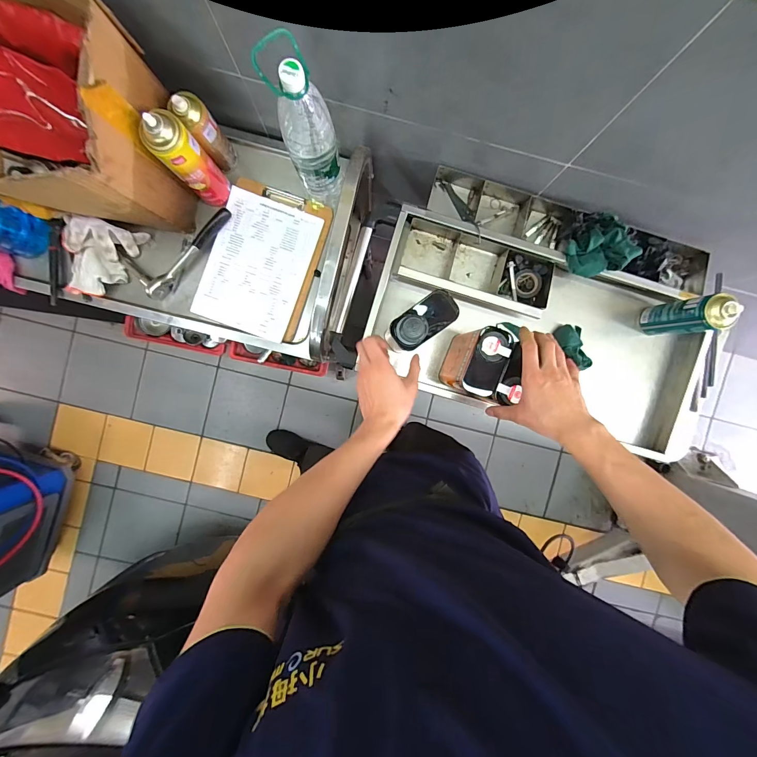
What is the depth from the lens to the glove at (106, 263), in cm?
75.1
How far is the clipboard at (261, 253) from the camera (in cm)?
79.0
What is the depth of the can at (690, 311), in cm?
69.6
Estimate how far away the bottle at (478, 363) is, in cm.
68.1
